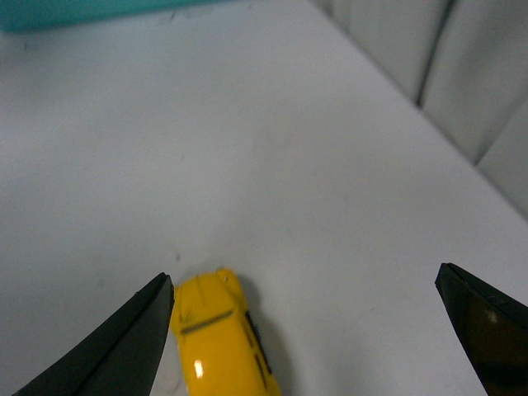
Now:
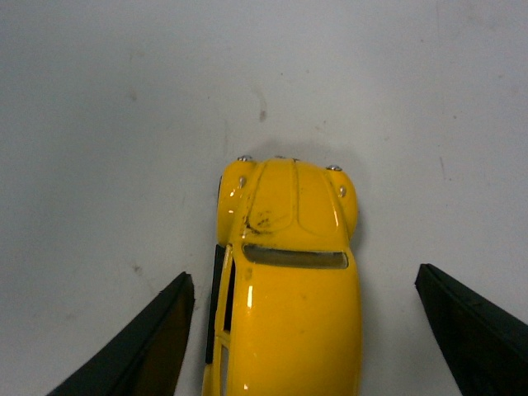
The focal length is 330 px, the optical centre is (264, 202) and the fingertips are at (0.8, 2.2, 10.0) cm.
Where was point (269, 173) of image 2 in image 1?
[185, 289]
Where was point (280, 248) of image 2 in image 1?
[199, 323]
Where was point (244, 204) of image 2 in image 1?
[177, 309]
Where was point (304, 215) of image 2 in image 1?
[207, 300]
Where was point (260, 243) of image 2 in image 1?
[189, 325]
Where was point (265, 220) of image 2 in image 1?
[189, 313]
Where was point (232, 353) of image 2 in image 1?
[188, 384]
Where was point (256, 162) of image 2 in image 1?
[177, 287]
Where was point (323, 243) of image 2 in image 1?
[221, 309]
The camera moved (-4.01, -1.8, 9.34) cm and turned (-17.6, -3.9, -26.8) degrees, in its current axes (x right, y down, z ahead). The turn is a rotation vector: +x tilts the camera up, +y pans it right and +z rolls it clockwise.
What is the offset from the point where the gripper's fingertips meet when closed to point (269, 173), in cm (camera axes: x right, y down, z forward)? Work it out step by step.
Match in image 1: (185, 289)
Lens distortion: small
Corrected for the turn = (185, 289) rotated by (17.6, 3.9, 26.8) degrees = (202, 151)
Shift in x = 202 - 269 = -67 px
Pixels from centre = 202 - 264 = -62 px
Depth = (focal length * move right - pixels from centre * move ahead) / shift = (330 * (-4.01) - (-62) * 9.34) / (-67) = (-1323.3 - (-579.08)) / (-67) = -744.22 / (-67) = 11.1 cm
Right of the camera = (x - centre x) * depth / focal length = (269 - 264) * 11.1 / 330 = 0.2 cm
Down from the camera = (y - centre y) * depth / focal length = (173 - 202) * 11.1 / 330 = -1.0 cm
Offset = (right, down, depth) - fingertips = (0.2, -1.0, 11.1) - (0.8, 2.2, 10.0) = (-0.6, -3.2, 1.1) cm
Between the fingers? no
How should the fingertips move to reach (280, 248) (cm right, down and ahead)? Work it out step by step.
Match in image 1: (199, 323)
Lens distortion: small
Corrected for the turn = (199, 323) rotated by (17.6, 3.9, 26.8) degrees = (202, 185)
Shift in x = 202 - 280 = -78 px
Pixels from centre = 202 - 264 = -62 px
Depth = (focal length * move right - pixels from centre * move ahead) / shift = (330 * (-4.01) - (-62) * 9.34) / (-78) = (-1323.3 - (-579.08)) / (-78) = -744.22 / (-78) = 9.5 cm
Right of the camera = (x - centre x) * depth / focal length = (280 - 264) * 9.5 / 330 = 0.5 cm
Down from the camera = (y - centre y) * depth / focal length = (248 - 202) * 9.5 / 330 = 1.3 cm
Offset = (right, down, depth) - fingertips = (0.5, 1.3, 9.5) - (0.8, 2.2, 10.0) = (-0.3, -0.9, -0.5) cm
Between the fingers? maybe
